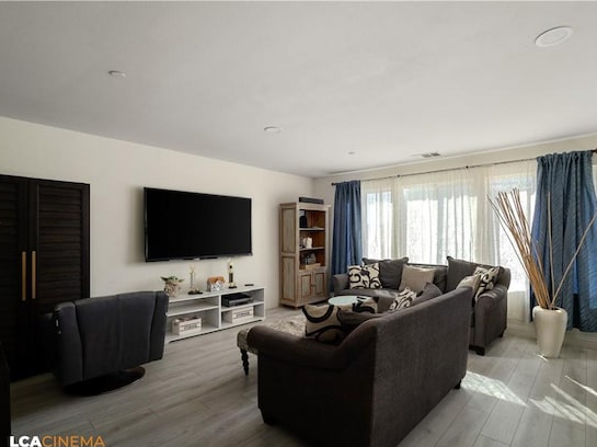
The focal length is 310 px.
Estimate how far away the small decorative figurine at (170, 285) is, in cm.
380.7
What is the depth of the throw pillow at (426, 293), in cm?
229.9
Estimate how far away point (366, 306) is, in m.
1.964
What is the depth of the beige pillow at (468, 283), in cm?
357.6
